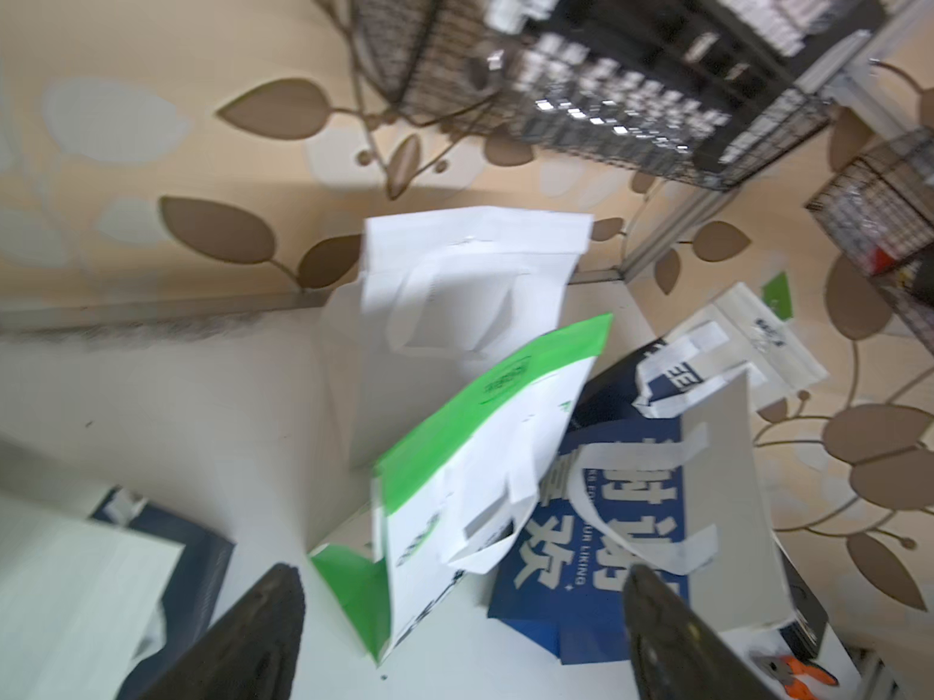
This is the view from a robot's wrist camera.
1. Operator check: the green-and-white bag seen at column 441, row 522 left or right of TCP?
left
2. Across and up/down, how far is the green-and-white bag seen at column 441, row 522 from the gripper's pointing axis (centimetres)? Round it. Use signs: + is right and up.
[-1, -11]
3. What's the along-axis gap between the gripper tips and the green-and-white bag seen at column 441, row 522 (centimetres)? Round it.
12
